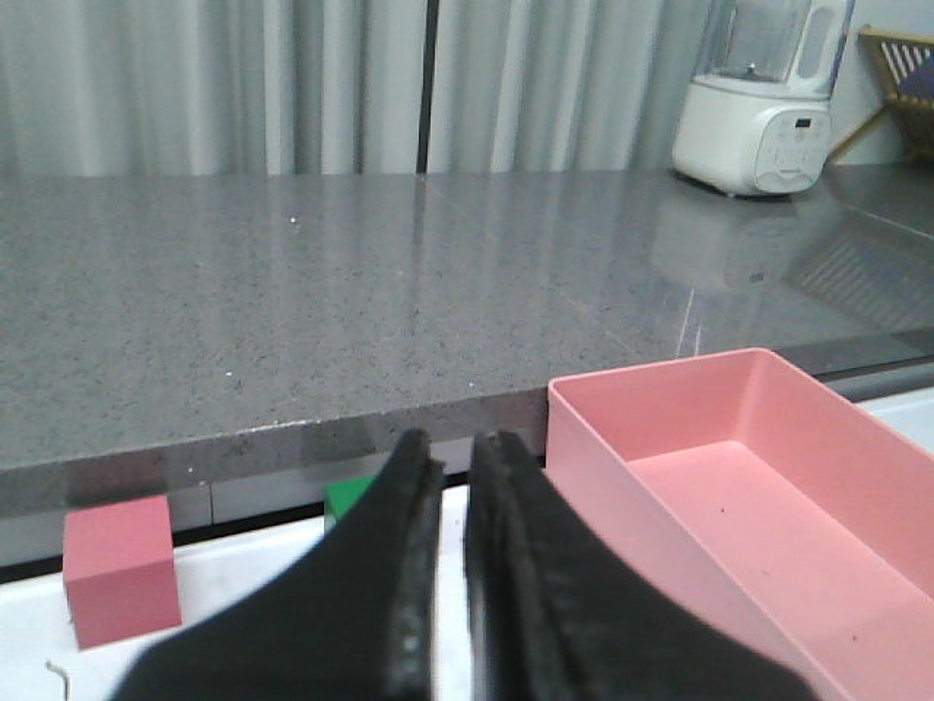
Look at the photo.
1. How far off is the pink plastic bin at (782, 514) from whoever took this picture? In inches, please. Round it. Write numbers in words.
Twenty-four inches
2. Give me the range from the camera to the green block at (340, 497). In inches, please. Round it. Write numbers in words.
Twenty inches
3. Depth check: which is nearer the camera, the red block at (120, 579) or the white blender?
The red block
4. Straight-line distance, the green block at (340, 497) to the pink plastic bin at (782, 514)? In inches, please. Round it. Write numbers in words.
Fifteen inches
